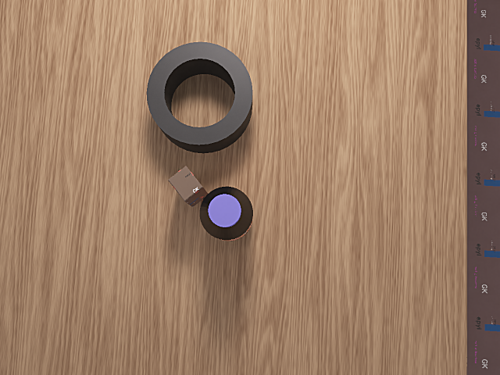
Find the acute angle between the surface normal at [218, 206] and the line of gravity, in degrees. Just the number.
0

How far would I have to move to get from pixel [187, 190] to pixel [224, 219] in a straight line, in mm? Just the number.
63

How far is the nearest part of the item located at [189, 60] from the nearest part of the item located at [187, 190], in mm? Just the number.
27

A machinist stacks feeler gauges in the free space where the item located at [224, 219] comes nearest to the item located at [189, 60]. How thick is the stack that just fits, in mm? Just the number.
51

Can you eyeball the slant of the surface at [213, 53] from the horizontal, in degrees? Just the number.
0

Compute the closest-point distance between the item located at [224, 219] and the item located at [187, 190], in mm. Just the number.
9

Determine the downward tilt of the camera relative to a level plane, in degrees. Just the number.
83

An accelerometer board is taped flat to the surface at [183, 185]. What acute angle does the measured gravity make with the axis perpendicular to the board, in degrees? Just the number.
0

